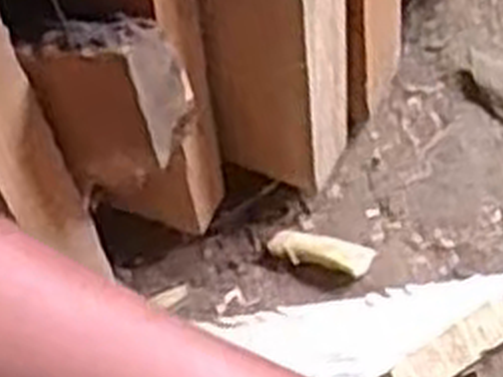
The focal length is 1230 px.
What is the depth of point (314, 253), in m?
0.56
